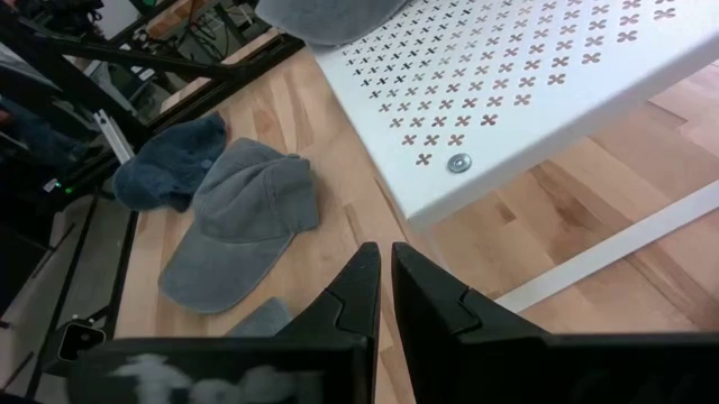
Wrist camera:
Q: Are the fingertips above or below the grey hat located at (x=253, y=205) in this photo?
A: below
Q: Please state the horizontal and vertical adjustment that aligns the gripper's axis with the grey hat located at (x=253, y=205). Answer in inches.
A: left 4.6; down 3.3
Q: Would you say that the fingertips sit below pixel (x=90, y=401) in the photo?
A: no
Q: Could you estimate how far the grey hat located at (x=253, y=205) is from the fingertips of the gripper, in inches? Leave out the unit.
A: 11.5
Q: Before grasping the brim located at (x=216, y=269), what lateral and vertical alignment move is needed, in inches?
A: left 6.2; down 5.7
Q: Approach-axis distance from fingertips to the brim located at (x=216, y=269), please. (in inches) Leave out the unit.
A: 9.1
